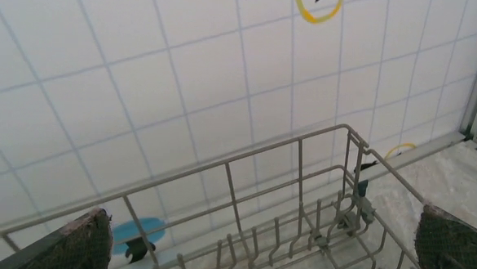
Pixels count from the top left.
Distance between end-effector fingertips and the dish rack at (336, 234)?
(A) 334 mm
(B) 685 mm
A
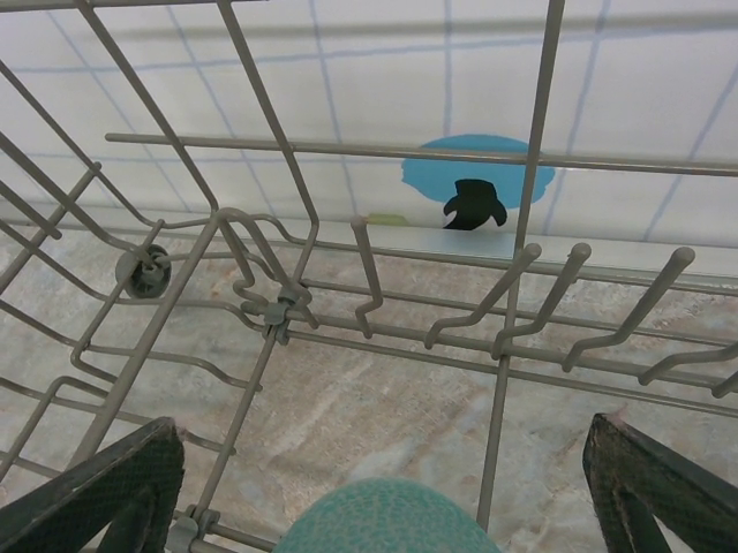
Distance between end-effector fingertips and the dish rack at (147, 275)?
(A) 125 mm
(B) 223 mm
B
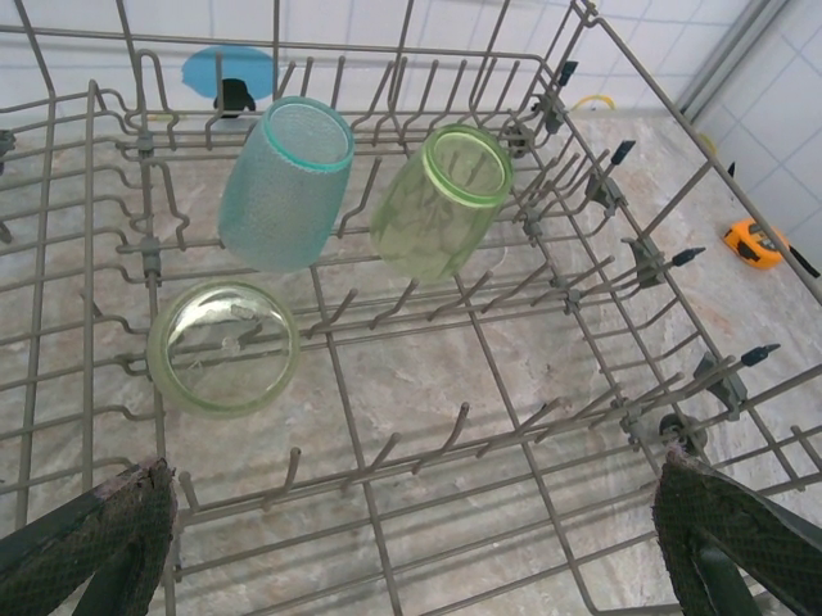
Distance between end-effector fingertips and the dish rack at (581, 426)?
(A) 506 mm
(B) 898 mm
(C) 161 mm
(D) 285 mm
D
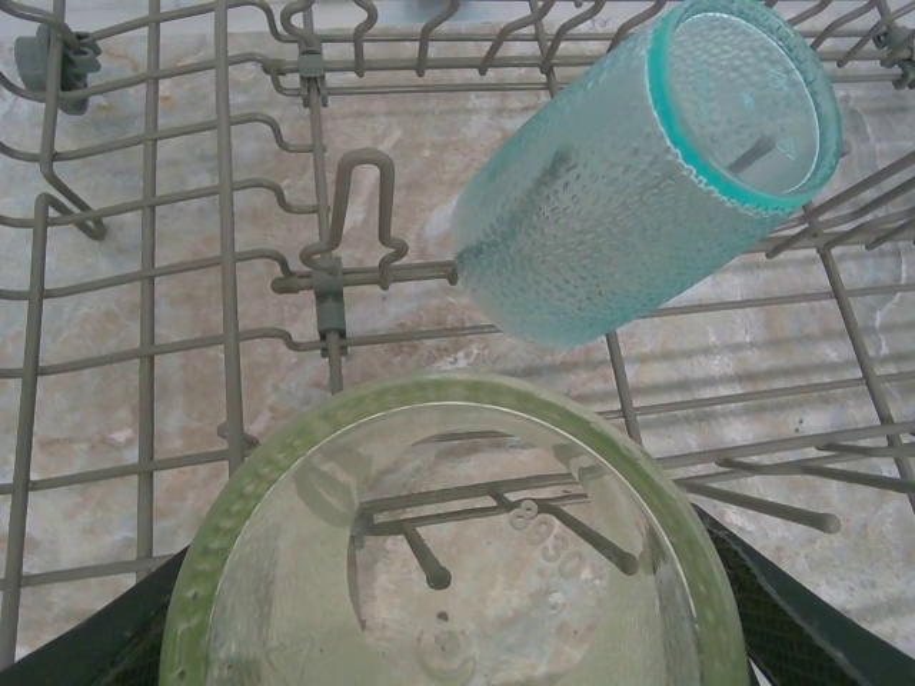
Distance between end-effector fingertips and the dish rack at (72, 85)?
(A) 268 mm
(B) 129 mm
A
